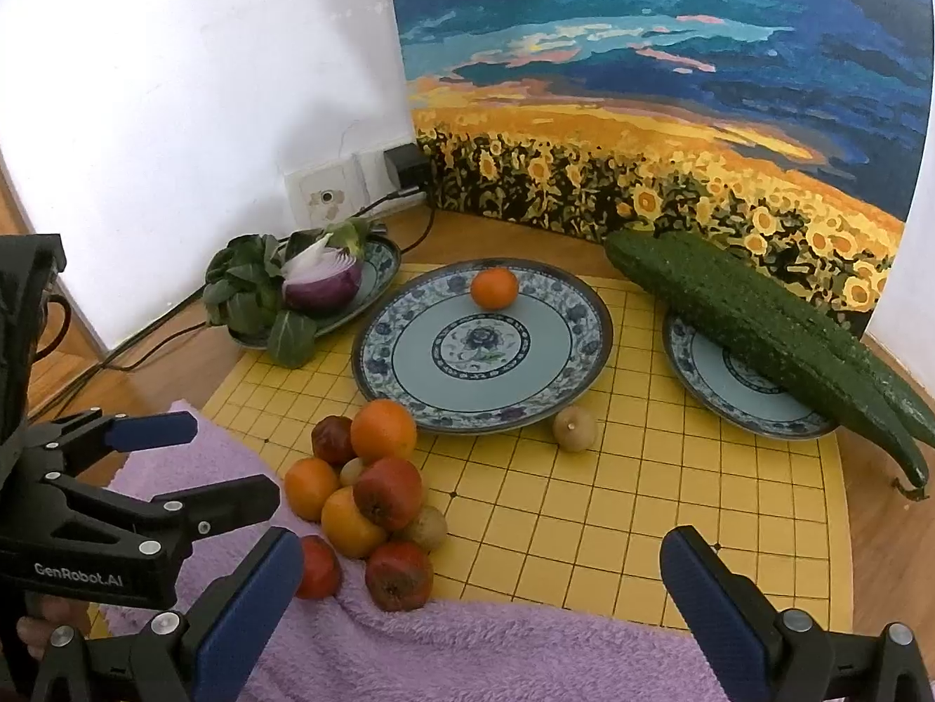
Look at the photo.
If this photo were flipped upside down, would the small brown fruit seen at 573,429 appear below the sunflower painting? no
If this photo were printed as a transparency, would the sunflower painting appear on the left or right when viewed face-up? right
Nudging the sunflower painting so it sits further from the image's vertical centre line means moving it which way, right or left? right
